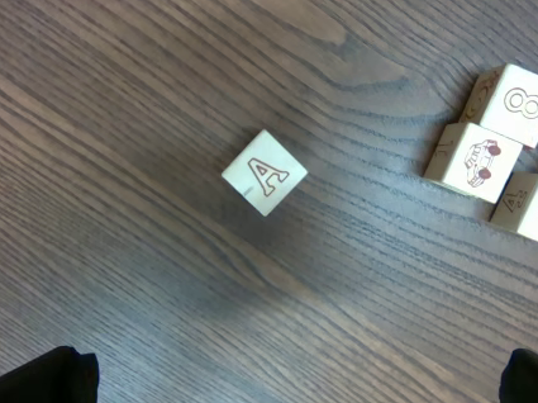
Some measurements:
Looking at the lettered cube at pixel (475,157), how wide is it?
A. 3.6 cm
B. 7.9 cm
A
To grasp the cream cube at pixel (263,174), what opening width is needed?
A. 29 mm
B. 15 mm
A
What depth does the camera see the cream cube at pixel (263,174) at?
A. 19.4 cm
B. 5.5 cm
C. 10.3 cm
A
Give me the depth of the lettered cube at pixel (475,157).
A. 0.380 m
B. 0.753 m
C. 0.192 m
C
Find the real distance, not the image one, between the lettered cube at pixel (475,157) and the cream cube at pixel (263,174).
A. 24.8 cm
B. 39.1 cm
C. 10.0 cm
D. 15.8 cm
C
